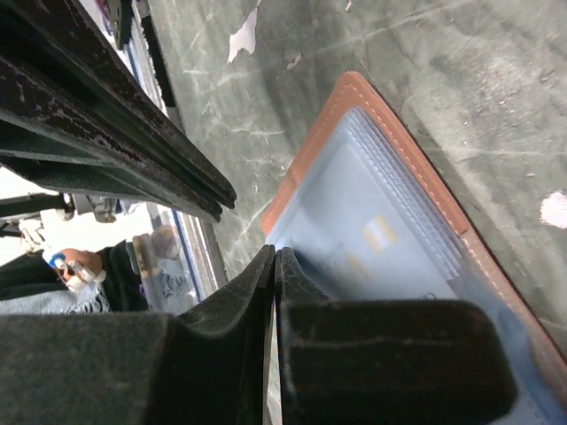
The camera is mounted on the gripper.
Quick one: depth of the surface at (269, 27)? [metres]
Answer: 0.149
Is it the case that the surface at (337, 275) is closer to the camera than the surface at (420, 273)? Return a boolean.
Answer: False
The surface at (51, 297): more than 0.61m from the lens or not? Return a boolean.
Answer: True
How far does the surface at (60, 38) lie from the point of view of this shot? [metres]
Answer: 0.091
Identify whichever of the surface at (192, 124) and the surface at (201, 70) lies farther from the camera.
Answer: surface at (192, 124)
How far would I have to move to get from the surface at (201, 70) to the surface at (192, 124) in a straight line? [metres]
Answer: 0.047
